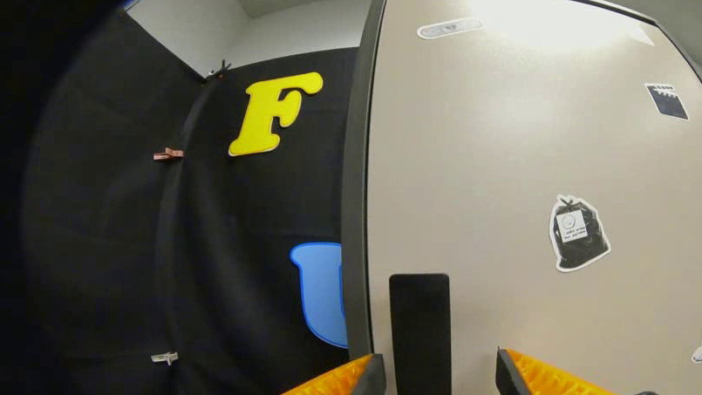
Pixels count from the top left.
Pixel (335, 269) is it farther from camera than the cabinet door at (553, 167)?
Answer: Yes
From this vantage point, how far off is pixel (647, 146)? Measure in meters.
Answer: 0.111m
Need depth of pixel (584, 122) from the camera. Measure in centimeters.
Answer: 13.6cm
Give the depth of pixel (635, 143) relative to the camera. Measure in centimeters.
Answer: 11.6cm
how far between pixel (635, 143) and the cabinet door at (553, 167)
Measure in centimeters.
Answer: 7.9cm
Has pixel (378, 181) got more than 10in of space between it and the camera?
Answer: No
